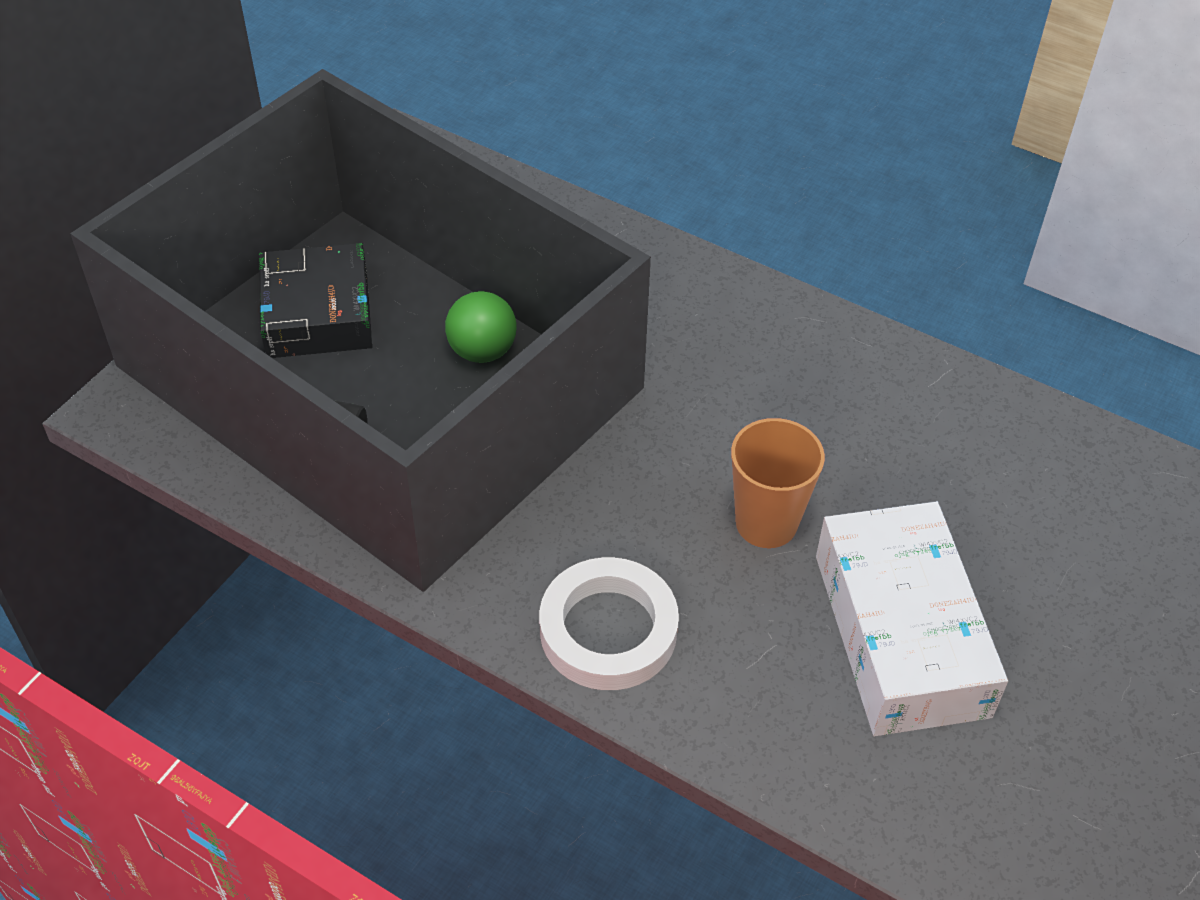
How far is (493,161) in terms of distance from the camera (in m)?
1.643

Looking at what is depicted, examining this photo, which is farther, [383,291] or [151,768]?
[383,291]

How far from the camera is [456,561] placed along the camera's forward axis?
1.314 metres

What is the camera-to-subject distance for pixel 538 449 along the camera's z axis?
1.329 metres

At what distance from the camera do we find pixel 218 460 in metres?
1.381

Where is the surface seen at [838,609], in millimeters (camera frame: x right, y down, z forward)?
(198, 132, 1269)

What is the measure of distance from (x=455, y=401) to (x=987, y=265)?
5.035 ft

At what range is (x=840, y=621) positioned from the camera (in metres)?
1.268

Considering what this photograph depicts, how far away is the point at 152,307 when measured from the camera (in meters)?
1.299

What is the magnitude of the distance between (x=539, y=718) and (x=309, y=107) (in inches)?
38.48

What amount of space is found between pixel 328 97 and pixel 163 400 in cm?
32.9

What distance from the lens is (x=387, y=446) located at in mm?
1175

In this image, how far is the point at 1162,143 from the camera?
7.640ft

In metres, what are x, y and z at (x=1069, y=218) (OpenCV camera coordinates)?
(0.771, -0.380, 2.515)

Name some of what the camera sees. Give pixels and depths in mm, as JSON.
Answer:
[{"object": "box", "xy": [314, 300], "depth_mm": 1449}, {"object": "ball", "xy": [480, 327], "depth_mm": 1406}]

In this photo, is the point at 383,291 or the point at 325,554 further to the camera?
the point at 383,291

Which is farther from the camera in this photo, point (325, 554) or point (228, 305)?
point (228, 305)

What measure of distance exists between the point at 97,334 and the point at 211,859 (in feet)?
2.850
